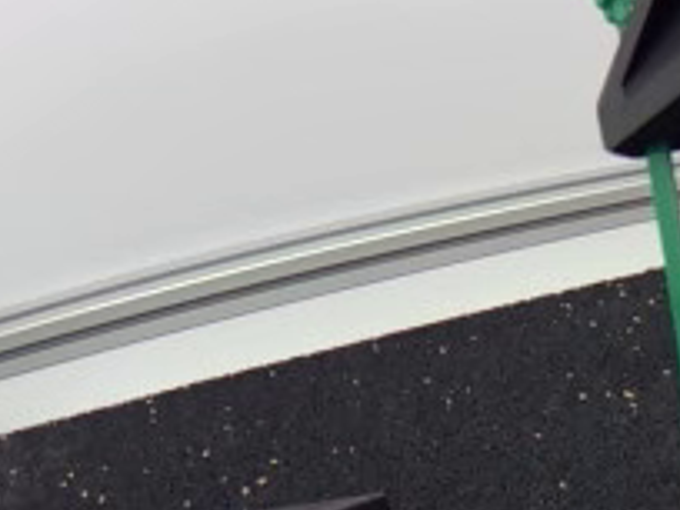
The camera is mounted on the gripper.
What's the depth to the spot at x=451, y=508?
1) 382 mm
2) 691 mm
1)
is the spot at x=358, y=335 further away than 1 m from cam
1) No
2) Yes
1)
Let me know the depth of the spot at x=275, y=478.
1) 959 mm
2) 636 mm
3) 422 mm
3)
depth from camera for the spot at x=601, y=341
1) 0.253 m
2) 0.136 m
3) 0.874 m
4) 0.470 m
4)
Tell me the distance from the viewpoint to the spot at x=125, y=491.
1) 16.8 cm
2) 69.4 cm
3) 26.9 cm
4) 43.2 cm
4)
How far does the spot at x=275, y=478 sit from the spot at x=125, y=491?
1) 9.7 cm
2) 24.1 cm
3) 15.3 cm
1)
